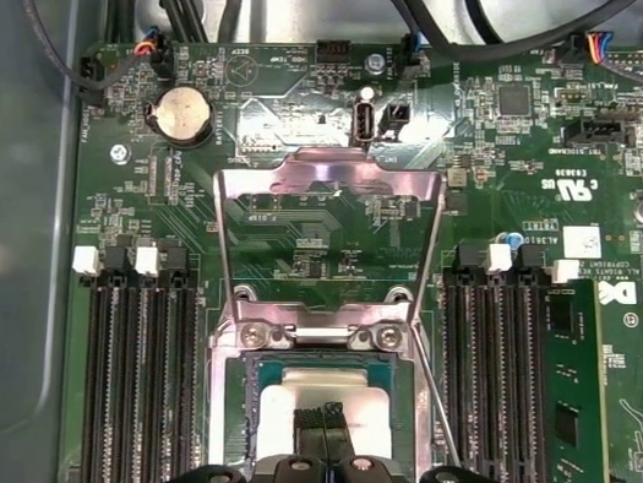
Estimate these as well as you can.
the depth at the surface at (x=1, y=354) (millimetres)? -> 135 millimetres from the camera.
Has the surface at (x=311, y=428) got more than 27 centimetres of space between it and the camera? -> no
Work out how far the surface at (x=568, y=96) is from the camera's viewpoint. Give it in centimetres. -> Roughly 18.5 centimetres from the viewpoint.
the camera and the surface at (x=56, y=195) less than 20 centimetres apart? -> yes
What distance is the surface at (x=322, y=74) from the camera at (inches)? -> It's about 7.2 inches away.
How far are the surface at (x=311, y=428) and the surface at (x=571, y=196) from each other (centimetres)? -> Best guess: 12.4 centimetres.
